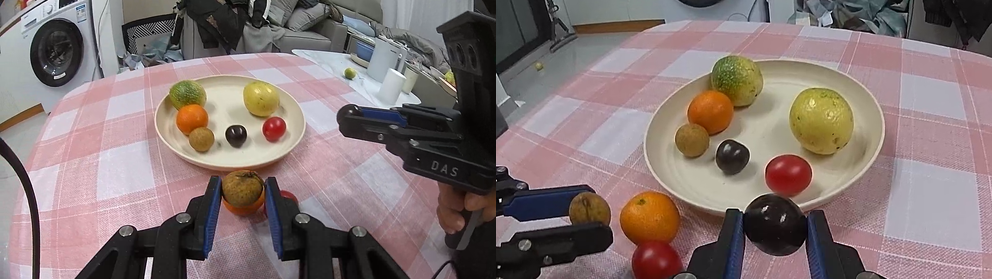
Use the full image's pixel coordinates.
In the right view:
[request] What's the actual width across the longan at pixel (692, 139) in cm? Answer in a sentence.
[reply] In reality, the longan at pixel (692, 139) is 2.7 centimetres wide.
[request] What's the actual width across the yellow fruit at pixel (821, 121) in cm? Answer in a sentence.
[reply] In reality, the yellow fruit at pixel (821, 121) is 4.5 centimetres wide.
[request] Depth of the tomato at pixel (788, 174) from the viewer in cm? Answer in a sentence.
[reply] The range from the camera to the tomato at pixel (788, 174) is 18.7 centimetres.
[request] Need depth of the yellow fruit at pixel (821, 121) from the camera. [cm] Answer in a sentence.
[reply] The camera's distance to the yellow fruit at pixel (821, 121) comes out to 20.7 centimetres.
[request] Of the dark plum at pixel (776, 226) and the longan at pixel (692, 139), which one is farther from the camera? Answer in a sentence.
[reply] Measured from the camera, the farther of the longan at pixel (692, 139) and the dark plum at pixel (776, 226) is the longan.
[request] What depth does the camera see the green fruit at pixel (737, 80) at in cm? Answer in a sentence.
[reply] The green fruit at pixel (737, 80) lies at roughly 26.1 centimetres from the camera.
